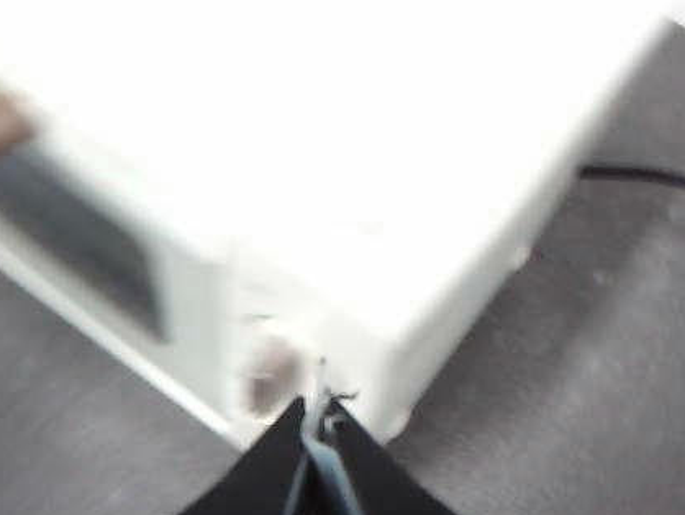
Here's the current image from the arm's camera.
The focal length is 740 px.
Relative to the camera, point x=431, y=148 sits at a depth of 23.5 centimeters.
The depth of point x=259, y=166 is 22.2 centimeters.
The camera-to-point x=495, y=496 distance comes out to 38.2 centimeters.
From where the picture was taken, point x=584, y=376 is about 42.8 centimeters away.
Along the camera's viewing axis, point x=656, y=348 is 44.4 centimeters out.
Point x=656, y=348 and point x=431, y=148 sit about 27.7 centimeters from each other.
